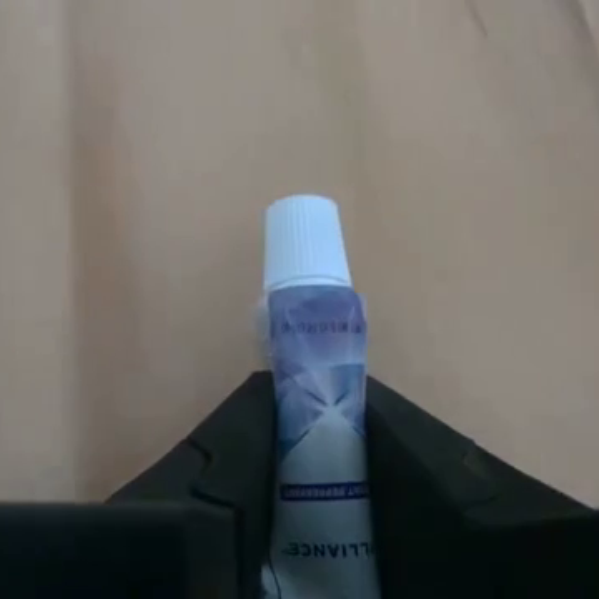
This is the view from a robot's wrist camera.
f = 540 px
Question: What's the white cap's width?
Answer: 1.4 centimetres.

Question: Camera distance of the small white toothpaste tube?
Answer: 8.8 centimetres.

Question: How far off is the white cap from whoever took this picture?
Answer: 9.6 centimetres.

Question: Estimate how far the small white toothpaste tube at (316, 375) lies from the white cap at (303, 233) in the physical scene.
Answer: 2.6 centimetres.

